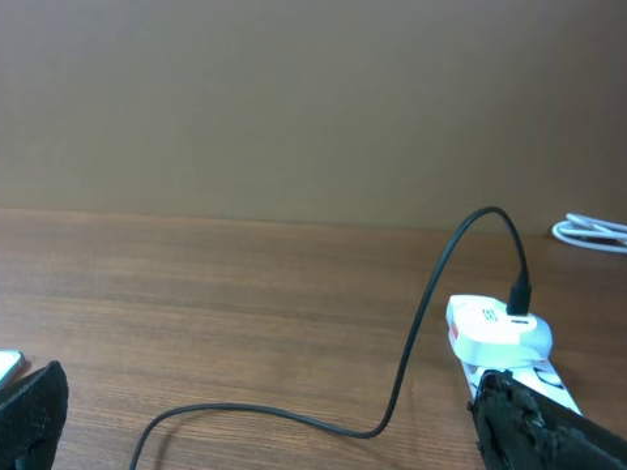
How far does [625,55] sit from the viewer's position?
21.18 inches

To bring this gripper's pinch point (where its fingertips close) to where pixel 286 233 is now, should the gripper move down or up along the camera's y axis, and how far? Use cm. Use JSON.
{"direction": "up", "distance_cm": 3.8}

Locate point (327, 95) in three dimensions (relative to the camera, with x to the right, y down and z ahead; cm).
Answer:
(1.7, -18.5, 56.6)

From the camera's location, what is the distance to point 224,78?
0.559 m

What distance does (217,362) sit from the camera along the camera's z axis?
1.194 ft

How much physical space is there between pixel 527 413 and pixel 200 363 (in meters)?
0.322

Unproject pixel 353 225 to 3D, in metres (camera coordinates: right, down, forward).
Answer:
(0.057, -0.015, 0.641)

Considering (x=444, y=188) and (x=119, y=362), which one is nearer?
(x=119, y=362)

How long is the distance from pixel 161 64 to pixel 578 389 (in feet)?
1.907

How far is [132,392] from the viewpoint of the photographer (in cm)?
32.6

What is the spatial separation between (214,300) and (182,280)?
61 mm

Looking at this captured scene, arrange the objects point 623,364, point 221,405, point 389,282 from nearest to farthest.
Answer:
point 221,405 → point 623,364 → point 389,282

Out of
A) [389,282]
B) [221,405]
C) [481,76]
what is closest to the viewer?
[221,405]

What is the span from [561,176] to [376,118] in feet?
0.865

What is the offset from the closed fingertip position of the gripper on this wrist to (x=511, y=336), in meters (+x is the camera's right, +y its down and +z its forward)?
(0.158, 0.042, 0.241)

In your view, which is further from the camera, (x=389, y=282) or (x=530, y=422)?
(x=389, y=282)

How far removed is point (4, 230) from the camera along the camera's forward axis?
1.898ft

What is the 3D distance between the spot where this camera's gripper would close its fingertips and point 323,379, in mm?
273

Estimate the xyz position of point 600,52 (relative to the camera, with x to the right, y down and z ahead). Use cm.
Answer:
(34.0, -21.8, 53.8)

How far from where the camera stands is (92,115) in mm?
585

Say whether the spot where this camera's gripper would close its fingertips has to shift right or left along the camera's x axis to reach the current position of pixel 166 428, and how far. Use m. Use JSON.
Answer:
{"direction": "left", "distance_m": 0.097}

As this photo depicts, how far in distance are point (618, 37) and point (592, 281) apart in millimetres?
288

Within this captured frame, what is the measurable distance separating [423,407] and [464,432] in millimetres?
32

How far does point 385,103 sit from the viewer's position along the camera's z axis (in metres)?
0.569

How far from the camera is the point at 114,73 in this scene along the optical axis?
1.834 ft

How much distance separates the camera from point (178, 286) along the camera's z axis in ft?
1.539
